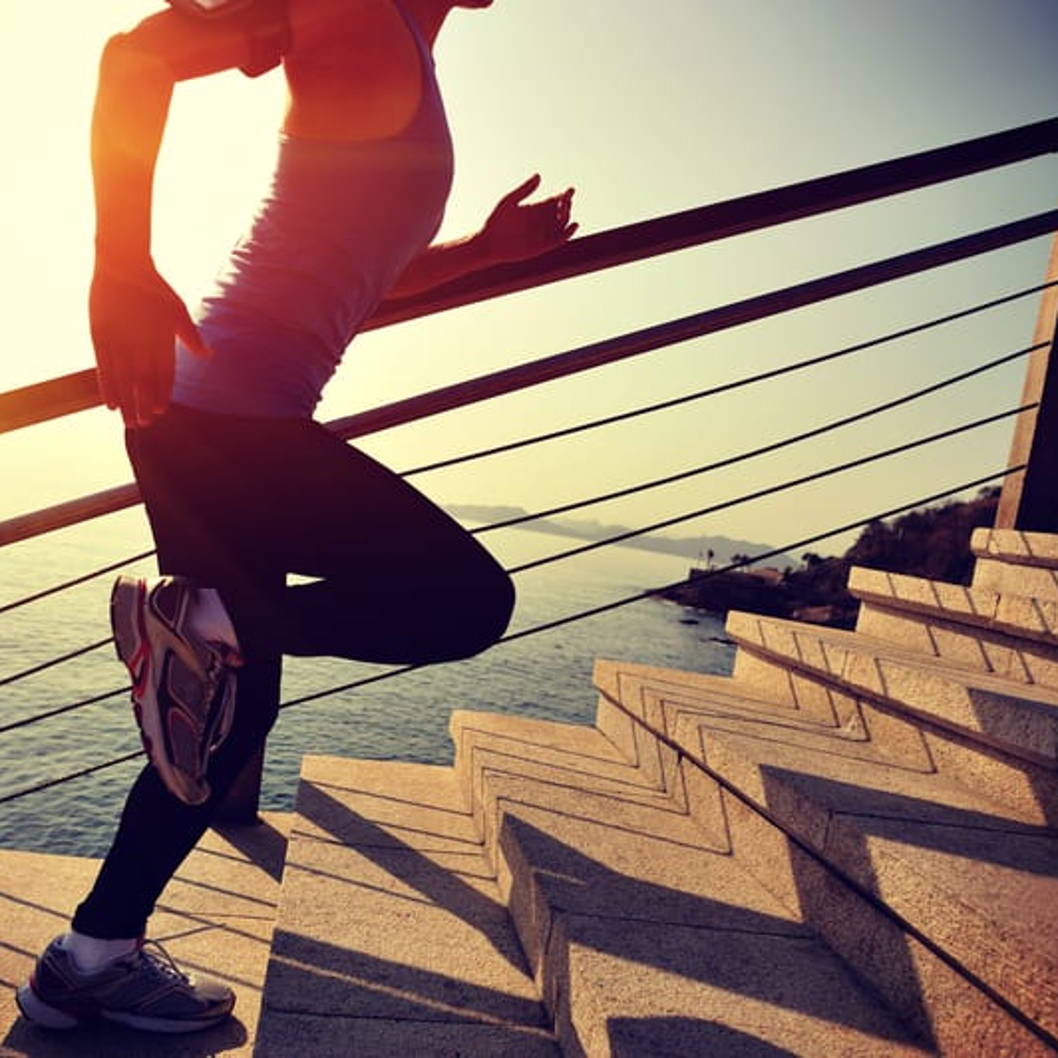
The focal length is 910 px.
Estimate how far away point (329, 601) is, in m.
1.066
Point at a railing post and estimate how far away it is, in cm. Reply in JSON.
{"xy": [1055, 358], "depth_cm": 203.4}
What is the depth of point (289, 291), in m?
1.072
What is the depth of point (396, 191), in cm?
107.3
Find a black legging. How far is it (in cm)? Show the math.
Pixel: (249, 557)
Endpoints: (98, 935), (364, 458)
Size in the image = sqrt((364 - 98)**2 + (935 - 458)**2) = 546 px
True size ~ 63.8 cm
Depth = focal length * true size / size in the image = 910 * 63.8 / 546 = 106.3 cm
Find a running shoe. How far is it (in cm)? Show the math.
Pixel: (174, 681)
Endpoints: (142, 577), (203, 802)
Size in the image = sqrt((203 - 142)**2 + (802 - 577)**2) = 233 px
True size ~ 26.3 cm
Depth = focal length * true size / size in the image = 910 * 26.3 / 233 = 102.7 cm
